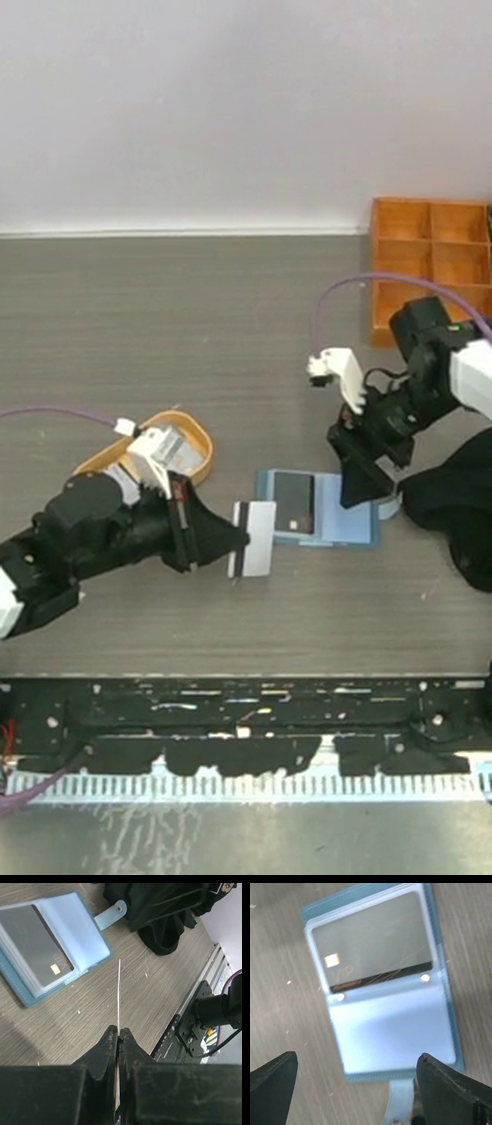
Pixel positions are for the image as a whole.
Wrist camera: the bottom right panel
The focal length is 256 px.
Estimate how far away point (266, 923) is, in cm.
23.6
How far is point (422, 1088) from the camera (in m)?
0.138
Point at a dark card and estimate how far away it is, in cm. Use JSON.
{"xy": [371, 951], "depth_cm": 19.0}
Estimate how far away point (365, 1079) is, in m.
0.228
